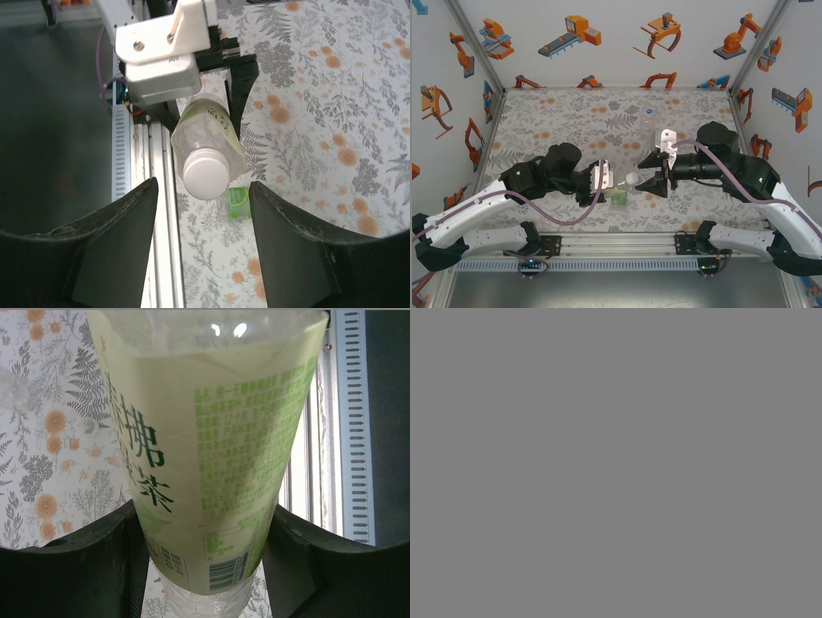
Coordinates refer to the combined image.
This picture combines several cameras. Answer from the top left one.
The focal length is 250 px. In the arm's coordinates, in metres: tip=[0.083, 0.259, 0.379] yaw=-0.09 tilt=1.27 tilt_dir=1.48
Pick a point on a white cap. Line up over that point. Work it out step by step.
White cap: at (207, 173)
Going straight down, the gripper lands at: (203, 187)
Error right in the picture: about 0.002 m
Error up in the picture: about 0.008 m
Picture right, in the arm's axes = (cos(yaw), sin(yaw)) = (cos(-0.09), sin(-0.09)) = (0.996, -0.090)
Picture up, in the arm's axes = (-sin(yaw), cos(yaw)) = (0.090, 0.996)
Move = error right * picture right + error up * picture up = 0.002 * (0.996, -0.090) + 0.008 * (0.090, 0.996) = (0.003, 0.008) m
New position = tip + move = (0.083, 0.259) + (0.003, 0.008) = (0.086, 0.267) m
Length of the move = sqrt(0.003^2 + 0.008^2) = 0.009 m
Lined up already (within 0.02 m)? 0.009 < 0.02, so yes
